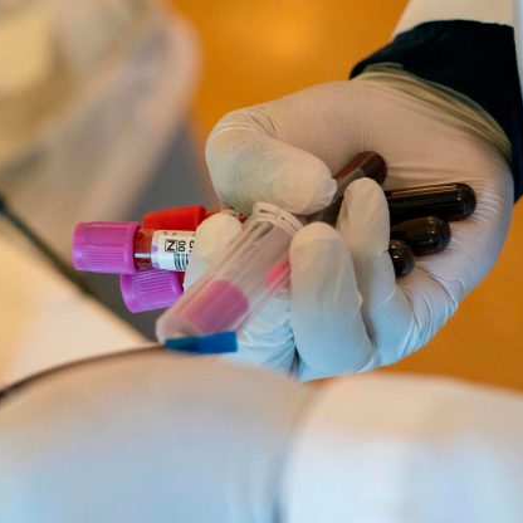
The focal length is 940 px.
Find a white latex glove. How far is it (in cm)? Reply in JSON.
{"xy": [355, 250], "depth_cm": 29.9}
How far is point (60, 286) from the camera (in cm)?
48.4
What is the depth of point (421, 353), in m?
0.323
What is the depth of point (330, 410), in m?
0.214
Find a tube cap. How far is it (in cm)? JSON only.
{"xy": [104, 247], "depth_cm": 31.3}
